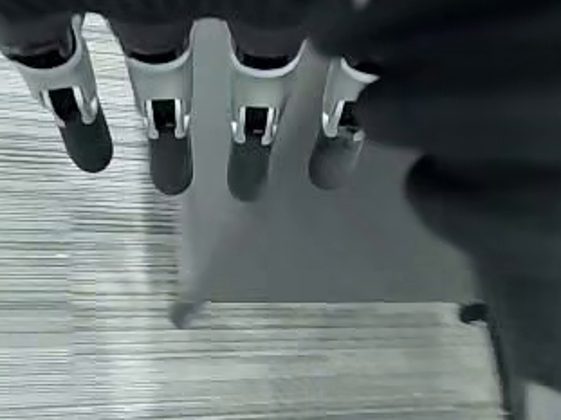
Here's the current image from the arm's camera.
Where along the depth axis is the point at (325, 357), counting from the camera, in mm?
Estimated at 635 mm.
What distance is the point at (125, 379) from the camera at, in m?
Around 0.56 m.
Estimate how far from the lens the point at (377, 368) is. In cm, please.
Roughly 65 cm from the viewpoint.
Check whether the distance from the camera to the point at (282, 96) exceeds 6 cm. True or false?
True.
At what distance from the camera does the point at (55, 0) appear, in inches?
Approximately 3 in.
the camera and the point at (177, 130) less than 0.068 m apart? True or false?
False.
